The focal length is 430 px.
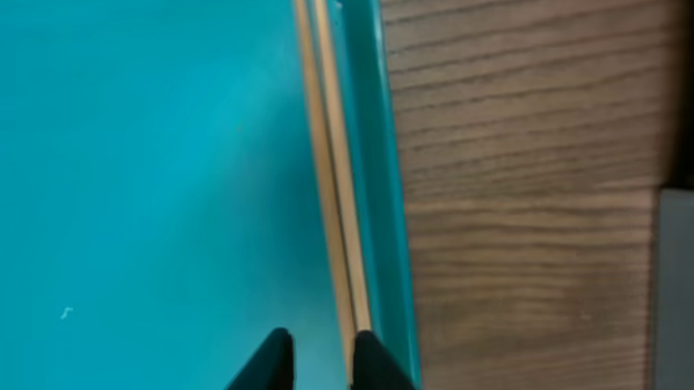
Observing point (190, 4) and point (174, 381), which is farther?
point (174, 381)

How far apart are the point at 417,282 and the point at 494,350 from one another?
5.4cm

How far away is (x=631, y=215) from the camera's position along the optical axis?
20.8 cm

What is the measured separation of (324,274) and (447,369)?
0.267ft

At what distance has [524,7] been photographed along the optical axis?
18.8cm

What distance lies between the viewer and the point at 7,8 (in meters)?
0.174

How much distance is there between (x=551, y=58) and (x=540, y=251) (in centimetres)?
8.9

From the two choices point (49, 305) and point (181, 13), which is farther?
point (49, 305)

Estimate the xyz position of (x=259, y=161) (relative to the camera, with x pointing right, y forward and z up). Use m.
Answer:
(-0.040, 0.192, 0.015)

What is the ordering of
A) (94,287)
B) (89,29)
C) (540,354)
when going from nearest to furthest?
(89,29), (94,287), (540,354)

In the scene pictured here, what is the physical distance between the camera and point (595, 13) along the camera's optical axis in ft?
0.625

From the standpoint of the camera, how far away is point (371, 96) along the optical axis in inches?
7.15

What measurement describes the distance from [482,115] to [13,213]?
223 millimetres

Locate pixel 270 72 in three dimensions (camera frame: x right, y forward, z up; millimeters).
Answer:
(-34, 185, 54)

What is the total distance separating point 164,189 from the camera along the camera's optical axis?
0.192 meters

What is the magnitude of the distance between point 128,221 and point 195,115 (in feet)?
0.197

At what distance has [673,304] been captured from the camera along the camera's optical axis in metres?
0.210

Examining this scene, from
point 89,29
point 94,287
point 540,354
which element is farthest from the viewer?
point 540,354

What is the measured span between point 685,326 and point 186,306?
0.239 metres

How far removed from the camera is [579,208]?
20.6cm

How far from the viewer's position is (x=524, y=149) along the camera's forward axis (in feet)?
0.655

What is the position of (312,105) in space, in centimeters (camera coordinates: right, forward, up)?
(-1.5, 18.7, 3.9)

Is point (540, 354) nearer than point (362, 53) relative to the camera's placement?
No
